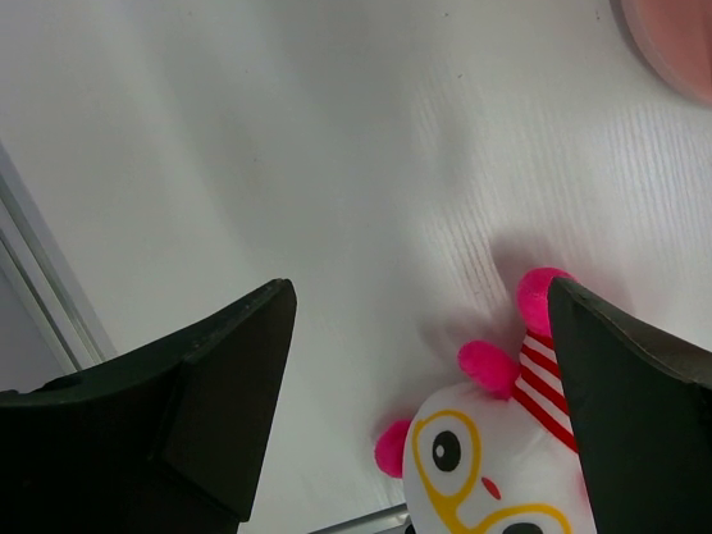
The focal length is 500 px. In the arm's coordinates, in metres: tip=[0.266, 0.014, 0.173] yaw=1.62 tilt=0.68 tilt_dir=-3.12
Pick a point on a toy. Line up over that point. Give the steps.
Toy: at (484, 457)
Where the gripper would land: (416, 209)
Gap right in the image ~ 0.035 m
Gap up in the image ~ -0.124 m
Image right, in the arm's axes = (cos(yaw), sin(yaw)) = (cos(1.62), sin(1.62)) = (-0.049, 0.999)
Image up, in the arm's axes = (-sin(yaw), cos(yaw)) = (-0.999, -0.049)
Move = gap right * image right + gap up * image up = 0.035 * (-0.049, 0.999) + (-0.124) * (-0.999, -0.049) = (0.122, 0.041) m
New position = tip + move = (0.266, 0.014) + (0.122, 0.041) = (0.388, 0.055) m
Length of the move = sqrt(0.122**2 + 0.041**2) = 0.129 m
Lined up already (within 0.02 m)? 0.129 >= 0.02, so no
